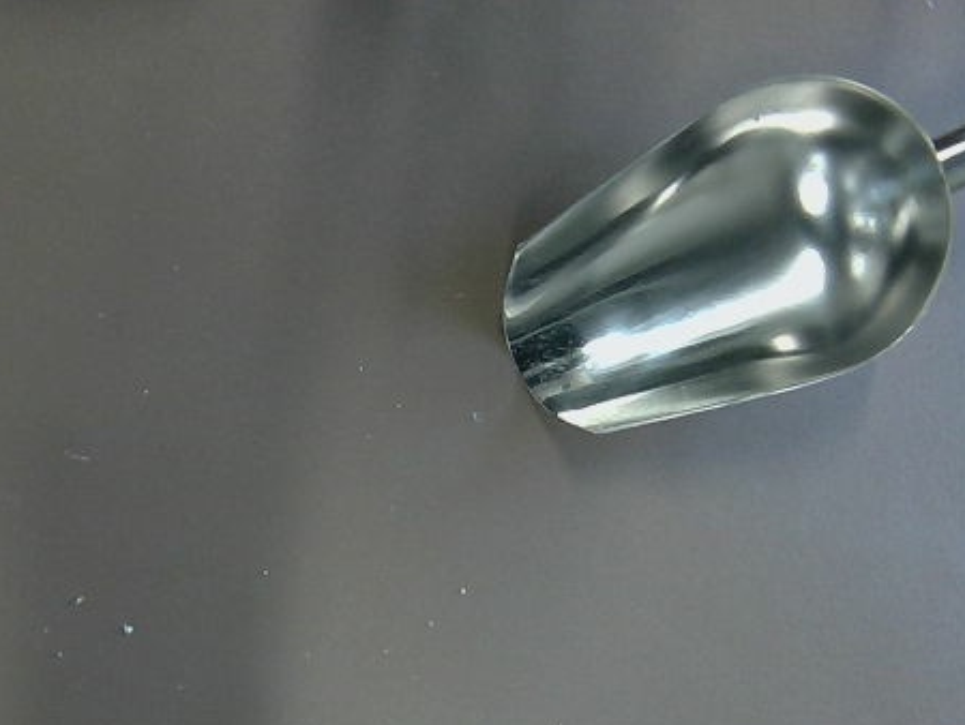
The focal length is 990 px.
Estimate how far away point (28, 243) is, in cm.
34.1
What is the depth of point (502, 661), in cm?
35.9
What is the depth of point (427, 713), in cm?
35.7
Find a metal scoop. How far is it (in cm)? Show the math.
Pixel: (766, 249)
Edges: (773, 84), (918, 312)
Size in pixels = √((918 - 773)² + (312 - 84)²) = 270 px
True size ≈ 8.8 cm
Depth = focal length × true size / size in pixels = 990 × 8.8 / 270 = 32.3 cm
